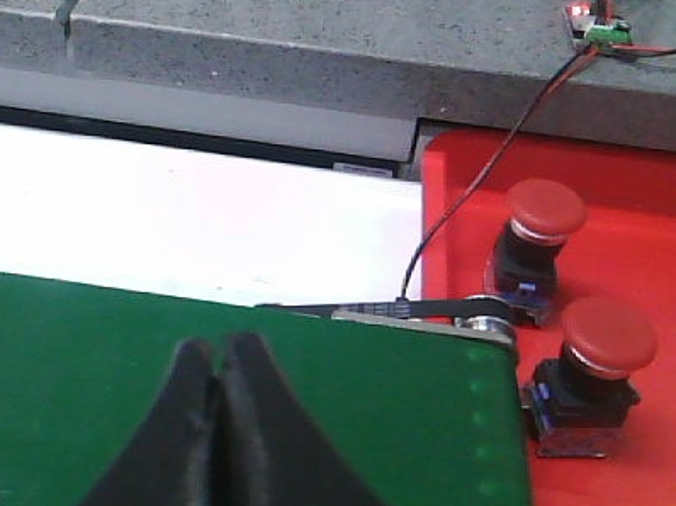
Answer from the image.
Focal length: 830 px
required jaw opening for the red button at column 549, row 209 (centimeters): 3.5
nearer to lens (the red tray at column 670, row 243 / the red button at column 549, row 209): red button
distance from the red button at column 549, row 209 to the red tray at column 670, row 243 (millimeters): 144
